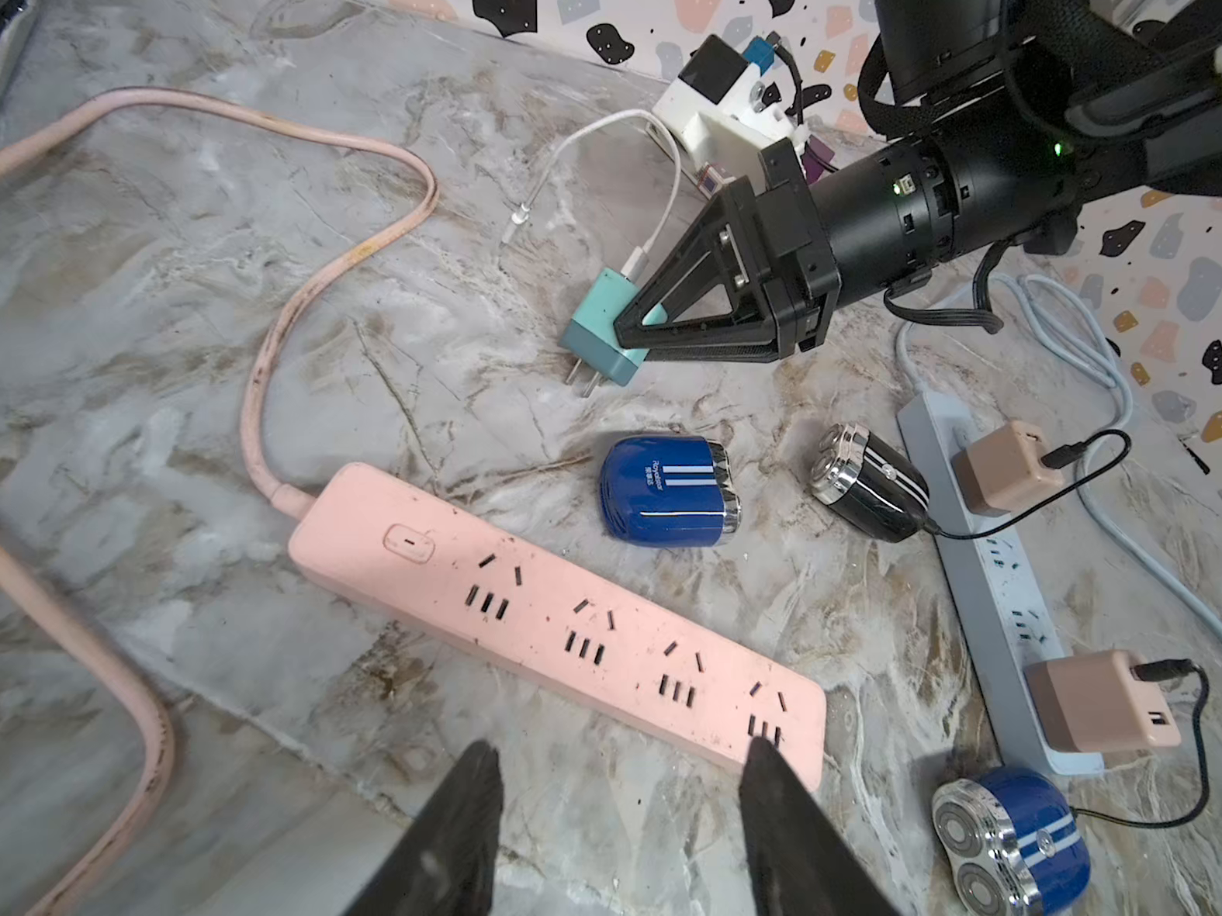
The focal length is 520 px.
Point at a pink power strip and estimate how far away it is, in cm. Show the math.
Location: (385, 545)
Edges: (310, 509), (822, 751)
Size in pixels = √((822 - 310)² + (751 - 509)²) = 566 px
Physical size ≈ 22.4 cm
Depth = focal length × physical size / size in pixels = 520 × 22.4 / 566 = 20.6 cm
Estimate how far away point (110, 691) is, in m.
0.172
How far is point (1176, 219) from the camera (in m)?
0.578
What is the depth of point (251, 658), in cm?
18.9
